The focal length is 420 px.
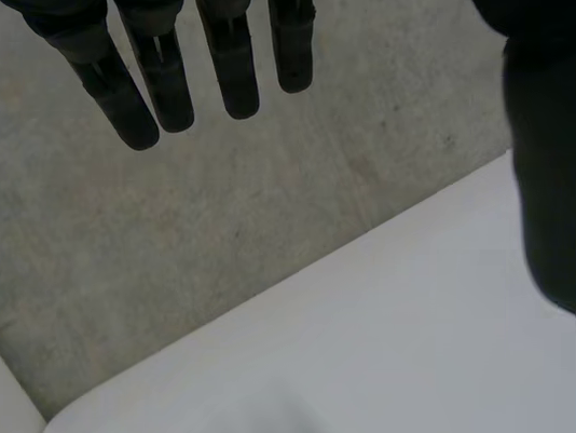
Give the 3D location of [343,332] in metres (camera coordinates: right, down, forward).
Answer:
(0.057, 0.119, 0.428)

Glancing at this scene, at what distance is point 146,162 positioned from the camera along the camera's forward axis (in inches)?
24.30

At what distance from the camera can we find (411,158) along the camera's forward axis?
2.456 feet

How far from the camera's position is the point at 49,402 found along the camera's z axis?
587 millimetres

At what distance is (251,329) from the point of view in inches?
21.48

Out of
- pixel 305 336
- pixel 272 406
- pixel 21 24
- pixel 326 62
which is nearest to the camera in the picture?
pixel 272 406

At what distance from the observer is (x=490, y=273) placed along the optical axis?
403mm

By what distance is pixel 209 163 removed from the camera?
0.64 meters

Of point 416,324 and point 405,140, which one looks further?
point 405,140

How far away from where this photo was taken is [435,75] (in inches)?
29.81

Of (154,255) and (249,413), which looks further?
(154,255)

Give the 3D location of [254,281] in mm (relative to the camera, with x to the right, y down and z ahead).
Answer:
(-53, 103, 671)

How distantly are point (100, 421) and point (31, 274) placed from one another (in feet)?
0.74

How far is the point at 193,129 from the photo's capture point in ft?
2.08

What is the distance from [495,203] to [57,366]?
0.65 metres

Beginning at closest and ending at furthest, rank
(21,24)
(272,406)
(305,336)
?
(272,406) → (305,336) → (21,24)

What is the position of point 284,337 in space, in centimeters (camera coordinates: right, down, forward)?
(-0.4, 13.9, 48.1)

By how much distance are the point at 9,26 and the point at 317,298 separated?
528 millimetres

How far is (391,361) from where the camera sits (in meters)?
0.34

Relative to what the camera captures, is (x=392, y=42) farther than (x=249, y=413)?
Yes

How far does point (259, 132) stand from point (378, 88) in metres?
0.22

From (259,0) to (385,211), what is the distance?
0.39 meters

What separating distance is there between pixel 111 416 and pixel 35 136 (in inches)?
14.73
